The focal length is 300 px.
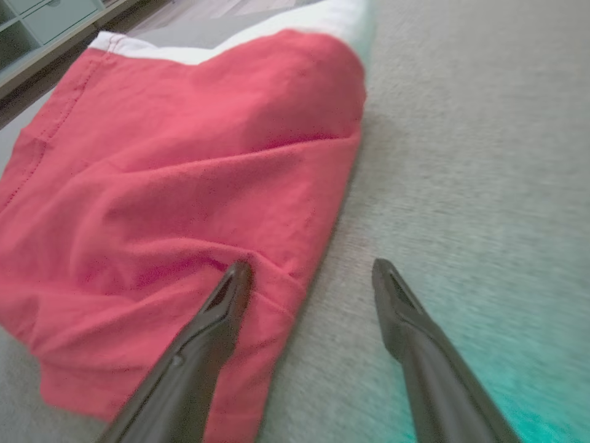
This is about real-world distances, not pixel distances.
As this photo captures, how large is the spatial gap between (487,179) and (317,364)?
9.5cm

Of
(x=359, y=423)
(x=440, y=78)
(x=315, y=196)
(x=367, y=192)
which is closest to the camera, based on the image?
(x=359, y=423)

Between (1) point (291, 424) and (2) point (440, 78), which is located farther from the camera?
(2) point (440, 78)

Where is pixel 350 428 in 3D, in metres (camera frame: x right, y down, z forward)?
(0.016, 0.061, 0.084)

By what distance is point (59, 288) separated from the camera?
0.380 feet

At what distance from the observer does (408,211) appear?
11.9 centimetres

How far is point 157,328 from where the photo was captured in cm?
10.0

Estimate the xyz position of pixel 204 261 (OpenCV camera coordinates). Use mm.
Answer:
(-32, 14, 108)

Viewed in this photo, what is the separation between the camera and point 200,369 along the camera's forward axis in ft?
0.226

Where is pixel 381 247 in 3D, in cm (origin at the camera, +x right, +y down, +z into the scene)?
(3.3, 1.0, 11.4)

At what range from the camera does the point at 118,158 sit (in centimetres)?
12.1

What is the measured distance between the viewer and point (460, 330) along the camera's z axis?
89mm

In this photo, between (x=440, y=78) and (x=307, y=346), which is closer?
(x=307, y=346)

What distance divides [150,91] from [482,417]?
6.63 inches

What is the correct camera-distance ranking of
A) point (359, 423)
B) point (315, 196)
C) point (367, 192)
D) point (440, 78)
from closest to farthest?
1. point (359, 423)
2. point (315, 196)
3. point (367, 192)
4. point (440, 78)

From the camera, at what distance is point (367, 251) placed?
0.115m

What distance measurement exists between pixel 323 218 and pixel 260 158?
0.102 feet

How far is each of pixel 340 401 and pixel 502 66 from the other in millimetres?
180

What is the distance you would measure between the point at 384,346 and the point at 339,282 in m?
0.028

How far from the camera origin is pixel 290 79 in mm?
111

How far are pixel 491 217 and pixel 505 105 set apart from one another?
0.216 ft

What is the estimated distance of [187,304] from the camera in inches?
4.03

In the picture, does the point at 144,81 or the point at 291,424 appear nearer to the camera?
the point at 291,424
